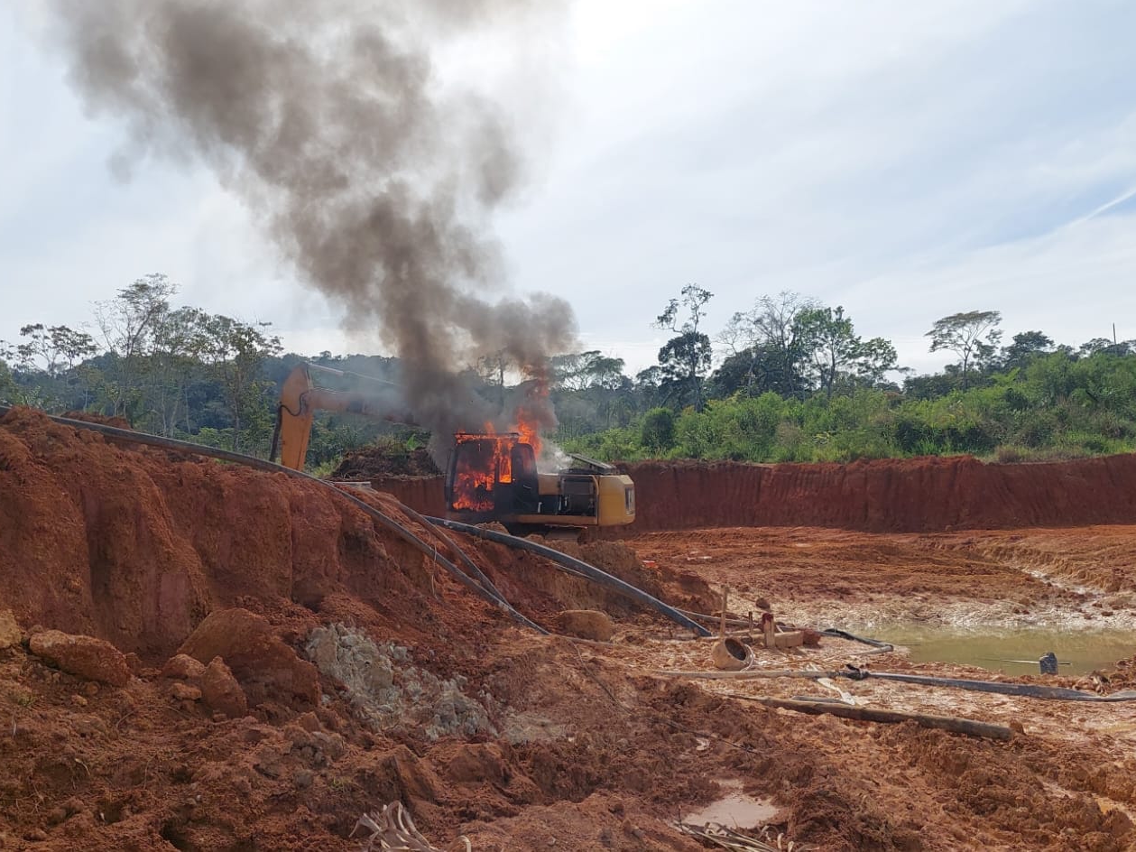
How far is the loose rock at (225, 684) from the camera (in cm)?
498.0
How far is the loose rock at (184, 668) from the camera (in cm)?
509.8
